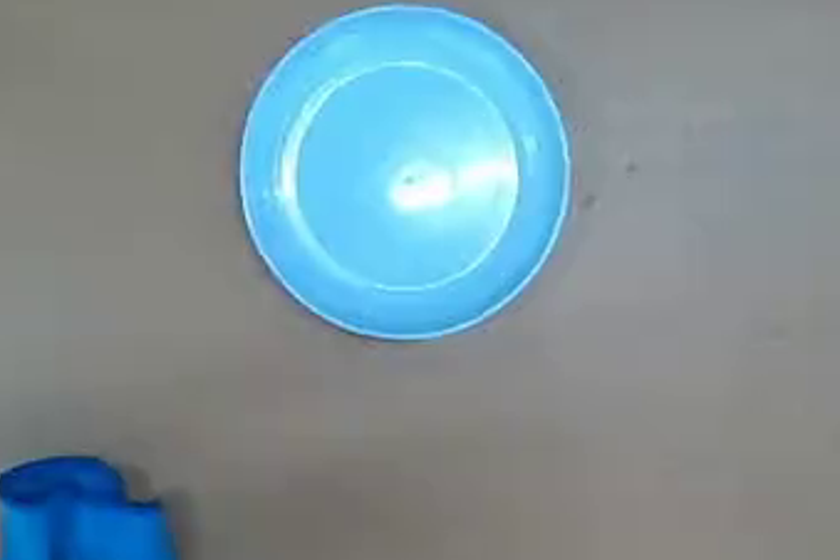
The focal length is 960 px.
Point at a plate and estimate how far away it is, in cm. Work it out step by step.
Location: (402, 149)
Edges: (405, 6), (405, 338)
Span in pixels = 338 - 6 = 332 px
Real span ~ 19.8 cm
Depth = focal length * real span / span in pixels = 960 * 19.8 / 332 = 57.3 cm
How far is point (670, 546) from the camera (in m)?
0.632
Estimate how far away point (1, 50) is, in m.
0.585
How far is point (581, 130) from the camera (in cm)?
59.6
